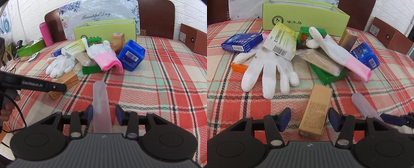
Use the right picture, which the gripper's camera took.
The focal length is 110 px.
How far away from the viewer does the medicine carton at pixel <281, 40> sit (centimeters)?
It's roughly 20.9 cm from the lens.
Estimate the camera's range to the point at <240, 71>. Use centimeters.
Looks like 18.3 cm.
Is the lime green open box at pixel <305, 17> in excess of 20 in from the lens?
No.
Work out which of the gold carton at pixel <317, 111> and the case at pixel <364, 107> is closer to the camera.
The nearer one is the gold carton.
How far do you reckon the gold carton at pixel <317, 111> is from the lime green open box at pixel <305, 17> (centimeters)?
approx 28.0 cm
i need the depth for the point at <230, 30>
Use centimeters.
Roughly 27.3 cm.
